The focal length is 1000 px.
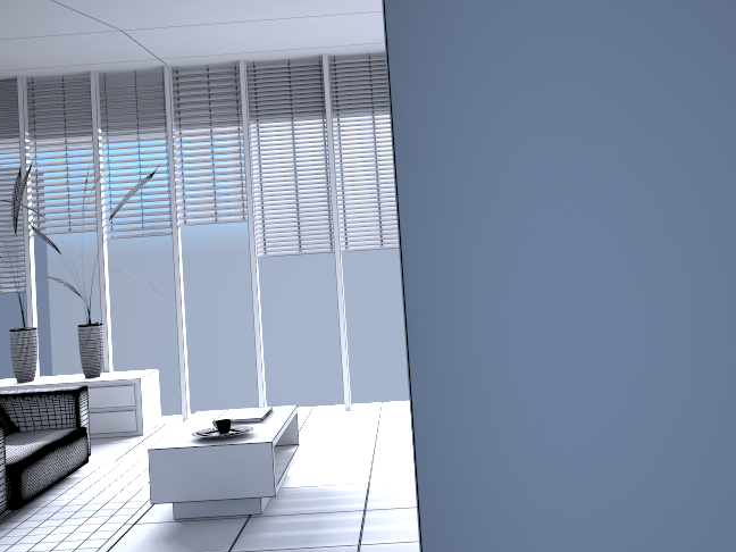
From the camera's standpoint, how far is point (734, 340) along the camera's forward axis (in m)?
2.32

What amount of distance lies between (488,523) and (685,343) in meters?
0.61

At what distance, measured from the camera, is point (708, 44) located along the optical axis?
7.56 ft

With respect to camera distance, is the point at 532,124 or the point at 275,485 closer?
the point at 532,124

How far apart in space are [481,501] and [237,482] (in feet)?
10.3

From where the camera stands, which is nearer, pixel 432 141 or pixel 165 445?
pixel 432 141

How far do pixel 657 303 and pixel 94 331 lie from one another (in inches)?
261

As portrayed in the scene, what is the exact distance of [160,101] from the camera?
8.90 m

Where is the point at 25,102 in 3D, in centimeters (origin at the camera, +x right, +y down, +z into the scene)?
(-300, -152, 867)

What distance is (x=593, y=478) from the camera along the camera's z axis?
235 cm

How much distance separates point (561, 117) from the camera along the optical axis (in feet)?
7.62

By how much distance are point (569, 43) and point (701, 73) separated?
314 mm

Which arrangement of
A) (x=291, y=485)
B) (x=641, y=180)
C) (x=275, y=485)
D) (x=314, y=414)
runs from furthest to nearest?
(x=314, y=414)
(x=291, y=485)
(x=275, y=485)
(x=641, y=180)

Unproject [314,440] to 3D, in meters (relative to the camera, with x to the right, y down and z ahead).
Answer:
(-0.39, 1.17, 7.38)

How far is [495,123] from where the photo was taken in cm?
233

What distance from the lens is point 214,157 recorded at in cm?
870

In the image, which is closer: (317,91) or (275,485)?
(275,485)

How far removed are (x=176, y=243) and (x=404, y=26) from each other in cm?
652

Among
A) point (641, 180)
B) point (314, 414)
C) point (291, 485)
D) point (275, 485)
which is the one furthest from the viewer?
point (314, 414)

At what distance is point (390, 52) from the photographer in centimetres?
233

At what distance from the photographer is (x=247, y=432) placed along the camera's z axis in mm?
5466

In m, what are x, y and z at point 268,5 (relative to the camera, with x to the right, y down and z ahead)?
(-0.68, -1.85, 6.71)

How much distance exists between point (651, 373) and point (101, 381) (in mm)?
6406
